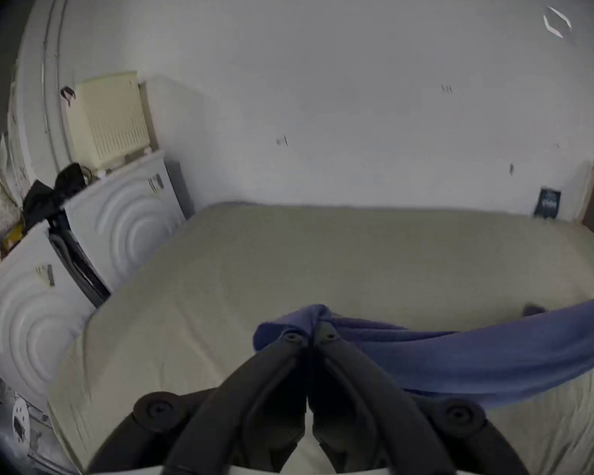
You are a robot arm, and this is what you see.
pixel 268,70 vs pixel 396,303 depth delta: 0.26m
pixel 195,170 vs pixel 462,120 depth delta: 0.49m
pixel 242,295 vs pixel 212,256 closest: Pixel 242,295
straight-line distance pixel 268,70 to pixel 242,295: 0.80m
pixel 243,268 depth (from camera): 0.58m
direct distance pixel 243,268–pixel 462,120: 0.89m
